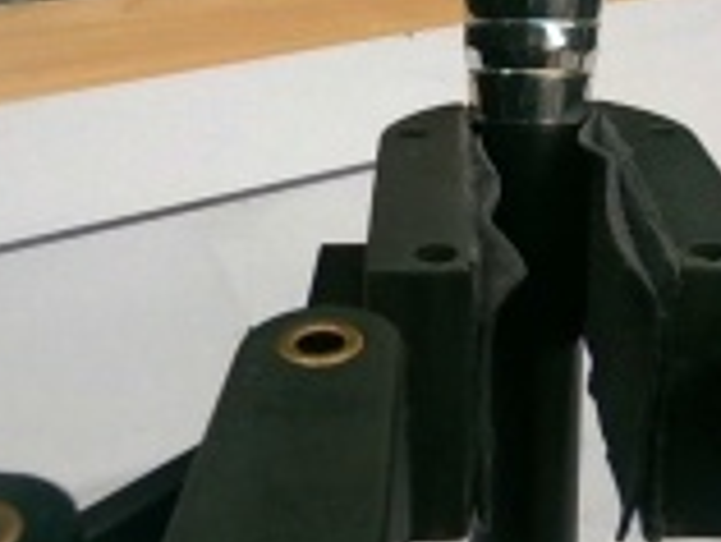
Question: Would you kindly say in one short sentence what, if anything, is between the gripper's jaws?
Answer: A black rod-like object with a shiny silver section at its top is between the jaws.

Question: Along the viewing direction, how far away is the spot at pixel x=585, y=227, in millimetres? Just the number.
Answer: 94

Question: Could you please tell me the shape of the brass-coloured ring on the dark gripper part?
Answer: Round, with a hole

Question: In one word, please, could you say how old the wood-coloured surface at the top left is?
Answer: Unknown

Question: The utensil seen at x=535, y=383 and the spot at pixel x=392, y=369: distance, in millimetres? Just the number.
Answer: 30

